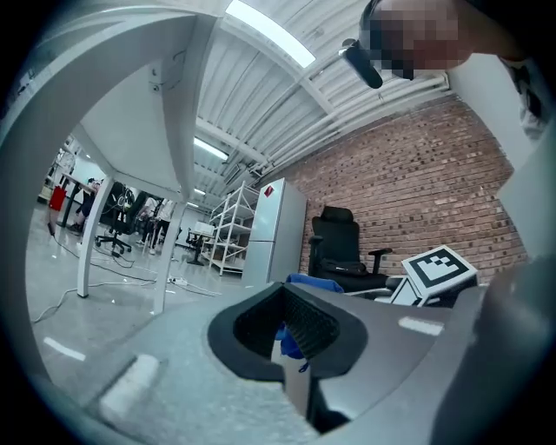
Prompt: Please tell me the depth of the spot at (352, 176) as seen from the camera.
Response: Around 1.53 meters

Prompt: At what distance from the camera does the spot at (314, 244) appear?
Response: Around 0.93 meters

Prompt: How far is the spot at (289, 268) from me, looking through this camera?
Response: Around 1.53 meters

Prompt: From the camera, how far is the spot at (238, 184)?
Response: Around 3.96 meters

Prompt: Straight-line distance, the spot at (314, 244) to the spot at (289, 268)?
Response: Around 0.75 meters

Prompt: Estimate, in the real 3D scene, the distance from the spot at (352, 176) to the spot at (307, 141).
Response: Around 1.04 meters

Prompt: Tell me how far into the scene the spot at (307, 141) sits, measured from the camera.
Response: Around 2.05 meters

